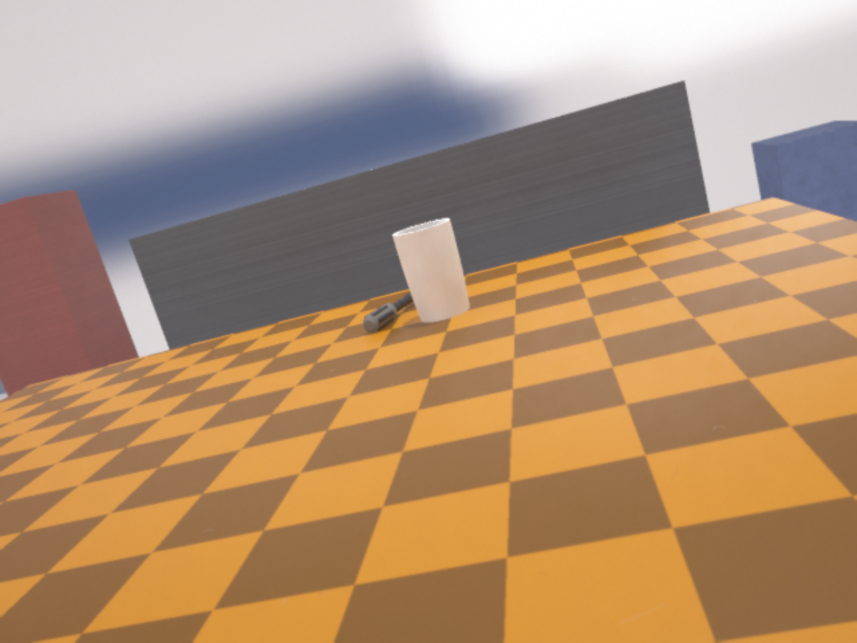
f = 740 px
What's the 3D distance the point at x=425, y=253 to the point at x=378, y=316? 7.6 cm
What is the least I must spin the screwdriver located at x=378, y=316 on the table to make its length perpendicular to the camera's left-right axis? 29 degrees
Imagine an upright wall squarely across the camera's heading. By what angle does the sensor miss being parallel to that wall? 13 degrees
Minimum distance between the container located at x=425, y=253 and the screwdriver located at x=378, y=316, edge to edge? 2.7 cm
